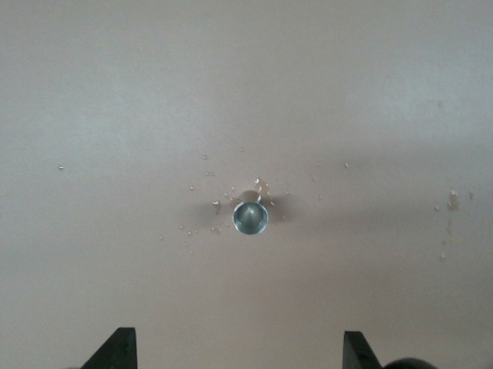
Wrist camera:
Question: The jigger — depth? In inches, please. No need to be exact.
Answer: 19

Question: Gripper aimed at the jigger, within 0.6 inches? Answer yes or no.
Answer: No.

